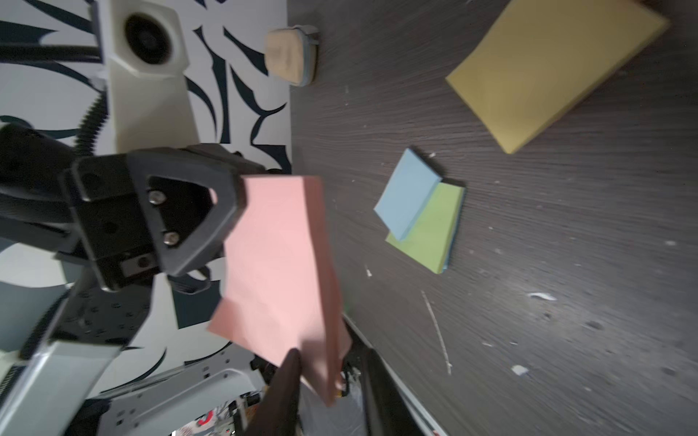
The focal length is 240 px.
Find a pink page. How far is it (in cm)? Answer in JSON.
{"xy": [280, 306], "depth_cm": 10.2}
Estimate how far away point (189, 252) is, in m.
0.12
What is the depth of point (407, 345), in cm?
29.1
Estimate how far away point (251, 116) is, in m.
0.58
